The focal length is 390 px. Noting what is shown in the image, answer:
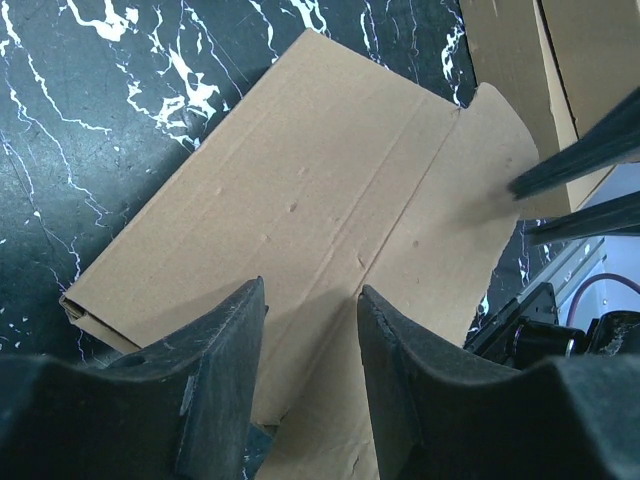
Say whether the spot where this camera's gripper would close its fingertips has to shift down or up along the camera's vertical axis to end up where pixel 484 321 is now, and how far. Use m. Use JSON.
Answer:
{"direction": "down", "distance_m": 0.064}

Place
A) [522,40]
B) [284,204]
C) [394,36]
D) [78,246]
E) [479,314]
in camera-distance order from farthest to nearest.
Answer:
[479,314] > [522,40] > [394,36] > [78,246] > [284,204]

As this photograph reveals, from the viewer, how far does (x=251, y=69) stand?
0.791ft

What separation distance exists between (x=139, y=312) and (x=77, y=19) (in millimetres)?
147

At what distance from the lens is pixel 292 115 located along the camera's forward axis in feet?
0.596

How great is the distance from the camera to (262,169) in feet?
0.557

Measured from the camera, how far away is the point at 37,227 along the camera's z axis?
0.178m

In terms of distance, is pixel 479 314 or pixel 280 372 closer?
pixel 280 372

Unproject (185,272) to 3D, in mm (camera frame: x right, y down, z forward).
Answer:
(-49, 11, 150)

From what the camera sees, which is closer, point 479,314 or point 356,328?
point 356,328

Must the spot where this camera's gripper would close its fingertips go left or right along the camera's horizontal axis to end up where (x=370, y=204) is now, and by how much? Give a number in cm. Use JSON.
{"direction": "right", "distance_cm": 2.7}

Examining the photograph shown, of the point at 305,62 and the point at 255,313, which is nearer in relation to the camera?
the point at 255,313

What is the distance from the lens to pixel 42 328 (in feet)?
0.589

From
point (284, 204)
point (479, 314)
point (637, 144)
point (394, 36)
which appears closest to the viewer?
point (637, 144)

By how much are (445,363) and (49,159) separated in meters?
0.191

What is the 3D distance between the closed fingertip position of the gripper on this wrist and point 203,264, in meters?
0.042

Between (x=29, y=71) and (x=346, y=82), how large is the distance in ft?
0.477

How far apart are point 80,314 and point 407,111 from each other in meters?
0.165

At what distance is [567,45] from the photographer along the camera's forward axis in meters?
0.343

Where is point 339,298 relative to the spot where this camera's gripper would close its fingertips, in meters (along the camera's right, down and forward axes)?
(0.012, 0.003, 0.005)

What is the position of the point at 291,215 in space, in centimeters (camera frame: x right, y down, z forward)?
(-0.9, -1.1, 16.3)

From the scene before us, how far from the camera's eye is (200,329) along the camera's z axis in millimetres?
96

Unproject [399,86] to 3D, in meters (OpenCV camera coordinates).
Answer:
(0.043, -0.077, 0.194)

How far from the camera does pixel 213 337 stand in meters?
0.090

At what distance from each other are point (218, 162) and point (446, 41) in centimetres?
29.4

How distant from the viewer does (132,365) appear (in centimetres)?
7.1

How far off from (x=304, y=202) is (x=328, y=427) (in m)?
0.088
